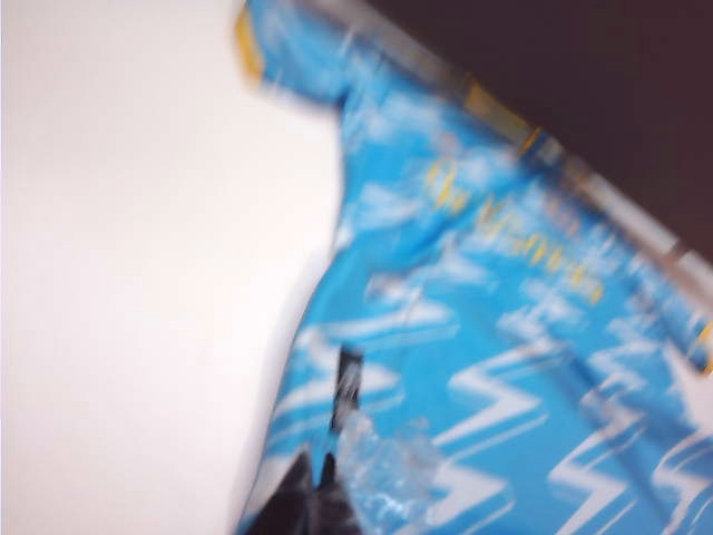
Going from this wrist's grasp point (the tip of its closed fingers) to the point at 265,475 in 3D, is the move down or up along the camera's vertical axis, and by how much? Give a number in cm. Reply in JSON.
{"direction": "down", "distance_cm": 5.1}

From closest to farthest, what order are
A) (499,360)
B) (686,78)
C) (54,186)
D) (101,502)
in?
(101,502) < (54,186) < (499,360) < (686,78)

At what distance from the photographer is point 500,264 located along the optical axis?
1.539 ft

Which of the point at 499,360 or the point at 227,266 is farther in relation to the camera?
the point at 499,360

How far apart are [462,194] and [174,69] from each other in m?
0.28

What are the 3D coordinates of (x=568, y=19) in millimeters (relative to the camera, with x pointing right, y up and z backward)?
(243, 299, -609)

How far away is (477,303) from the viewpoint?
1.327ft

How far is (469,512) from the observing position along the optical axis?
278 mm

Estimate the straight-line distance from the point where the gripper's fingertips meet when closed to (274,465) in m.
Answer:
0.14

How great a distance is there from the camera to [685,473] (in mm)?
447

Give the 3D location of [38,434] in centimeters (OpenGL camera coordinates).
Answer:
(-11.6, -5.9, -18.0)

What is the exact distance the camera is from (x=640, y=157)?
0.73m

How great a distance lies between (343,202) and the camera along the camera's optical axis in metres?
0.38

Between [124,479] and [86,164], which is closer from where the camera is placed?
[124,479]

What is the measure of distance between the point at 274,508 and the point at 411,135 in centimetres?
47.4

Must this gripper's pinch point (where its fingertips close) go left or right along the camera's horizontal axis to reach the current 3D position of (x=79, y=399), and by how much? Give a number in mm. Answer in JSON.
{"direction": "left", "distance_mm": 100}

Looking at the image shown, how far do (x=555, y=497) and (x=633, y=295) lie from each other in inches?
15.24

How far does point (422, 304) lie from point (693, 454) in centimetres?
32.3

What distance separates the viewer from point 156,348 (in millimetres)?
224

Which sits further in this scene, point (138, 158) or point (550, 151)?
point (550, 151)

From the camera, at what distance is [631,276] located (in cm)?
66.4

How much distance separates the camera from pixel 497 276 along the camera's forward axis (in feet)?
1.48

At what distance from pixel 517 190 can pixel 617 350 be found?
0.21 metres

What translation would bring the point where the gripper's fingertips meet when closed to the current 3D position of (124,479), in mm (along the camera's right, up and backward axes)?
(-80, -40, -94)

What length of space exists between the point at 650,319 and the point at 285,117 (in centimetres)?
49.8

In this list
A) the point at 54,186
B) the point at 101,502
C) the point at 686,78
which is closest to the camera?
the point at 101,502

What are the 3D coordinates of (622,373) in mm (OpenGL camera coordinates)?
(244, -100, -484)
